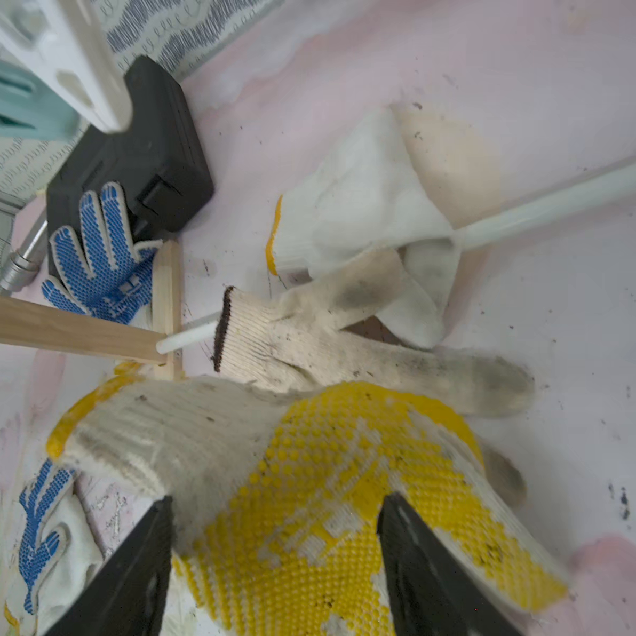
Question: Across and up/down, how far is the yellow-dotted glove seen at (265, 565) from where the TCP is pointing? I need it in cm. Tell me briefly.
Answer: Adjust 0.3 cm left and 1.5 cm down.

